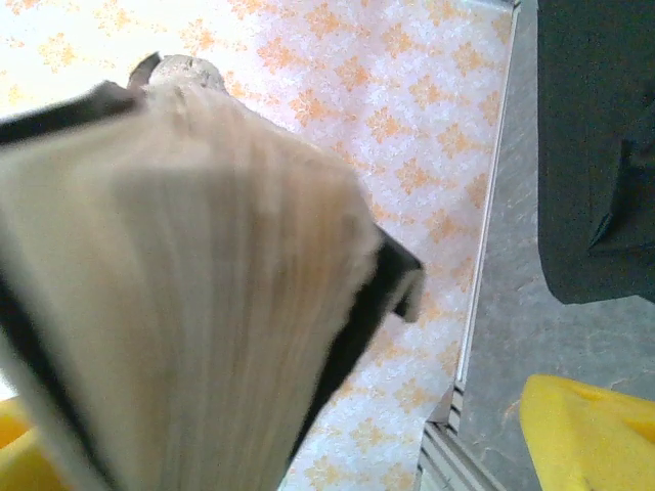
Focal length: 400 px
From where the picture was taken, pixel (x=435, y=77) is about 66 cm away.
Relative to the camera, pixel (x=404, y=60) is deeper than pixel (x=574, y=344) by 27 cm.
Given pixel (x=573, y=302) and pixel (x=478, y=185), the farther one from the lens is pixel (x=478, y=185).
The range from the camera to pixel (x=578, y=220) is 26 cm.
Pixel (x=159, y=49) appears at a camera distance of 60 cm.
